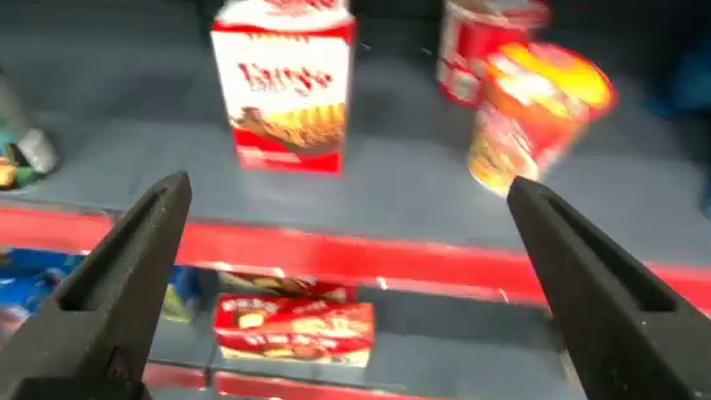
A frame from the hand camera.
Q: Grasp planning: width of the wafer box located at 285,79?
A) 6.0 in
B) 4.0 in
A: B
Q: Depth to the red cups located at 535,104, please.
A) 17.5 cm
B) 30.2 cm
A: B
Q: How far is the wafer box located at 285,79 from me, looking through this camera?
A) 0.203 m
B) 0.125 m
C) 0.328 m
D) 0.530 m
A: C
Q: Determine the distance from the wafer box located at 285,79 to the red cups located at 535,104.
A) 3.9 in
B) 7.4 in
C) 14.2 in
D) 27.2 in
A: B
